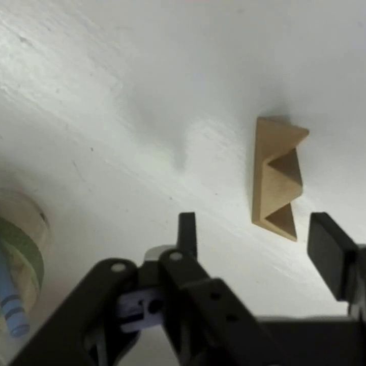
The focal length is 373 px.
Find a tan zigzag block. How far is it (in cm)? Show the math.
Position in the image: (274, 178)
Edges: (271, 231), (283, 118)
Size in pixels = √((283 − 271)² + (231 − 118)²) = 114 px
True size ≈ 6.1 cm
Depth = focal length × true size ÷ size in pixels = 373 × 6.1 ÷ 114 = 20.0 cm
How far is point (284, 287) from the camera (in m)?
0.245
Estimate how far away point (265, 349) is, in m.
0.075
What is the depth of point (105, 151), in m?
0.193
